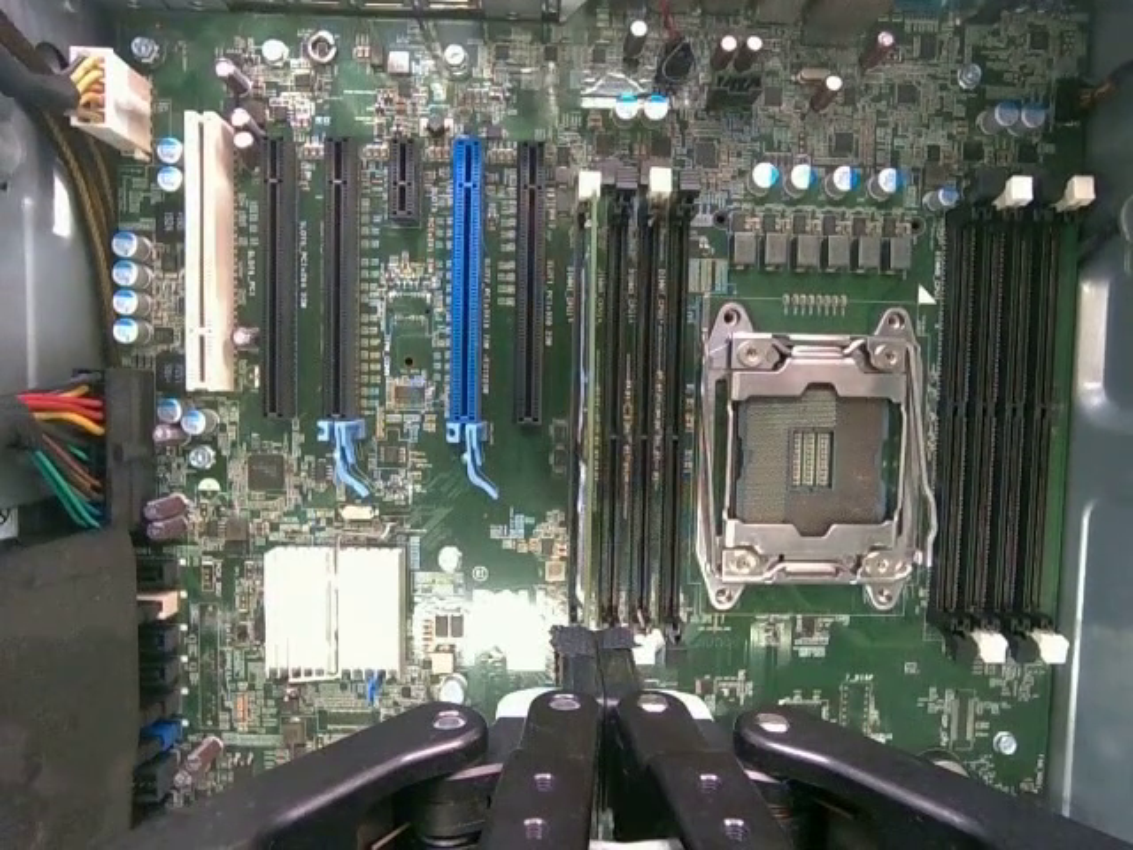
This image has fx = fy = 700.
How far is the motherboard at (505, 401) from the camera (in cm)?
23.5
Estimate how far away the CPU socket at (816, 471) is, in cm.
23.4
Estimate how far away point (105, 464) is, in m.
0.21
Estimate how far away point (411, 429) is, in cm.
23.3
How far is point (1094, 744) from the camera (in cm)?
22.8
